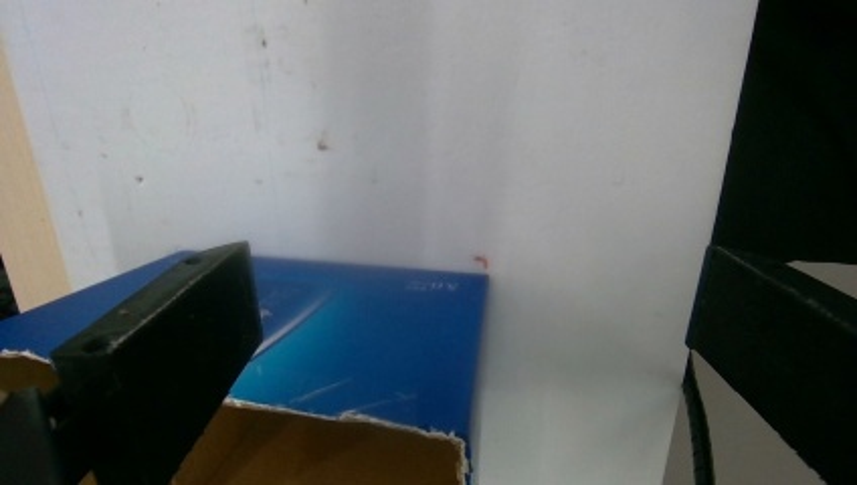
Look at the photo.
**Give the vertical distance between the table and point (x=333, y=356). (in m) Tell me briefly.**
Its height is 0.124 m.

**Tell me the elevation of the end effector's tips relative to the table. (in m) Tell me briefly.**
The tips are 0.186 m up.

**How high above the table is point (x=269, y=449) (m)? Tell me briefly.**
Its height is 0.091 m.

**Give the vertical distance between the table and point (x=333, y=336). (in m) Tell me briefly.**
It's 0.106 m up.

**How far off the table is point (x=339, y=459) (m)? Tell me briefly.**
Its height is 0.090 m.

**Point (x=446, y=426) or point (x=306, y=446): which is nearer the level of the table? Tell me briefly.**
Point (x=306, y=446) is lower.

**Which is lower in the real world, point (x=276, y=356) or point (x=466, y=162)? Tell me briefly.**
It's point (x=466, y=162).

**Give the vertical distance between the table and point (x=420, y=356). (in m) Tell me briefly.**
Its height is 0.115 m.

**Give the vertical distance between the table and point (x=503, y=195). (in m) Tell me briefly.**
Its height is 0.000 m.

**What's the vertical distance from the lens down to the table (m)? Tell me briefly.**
The camera is at 0.292 m.

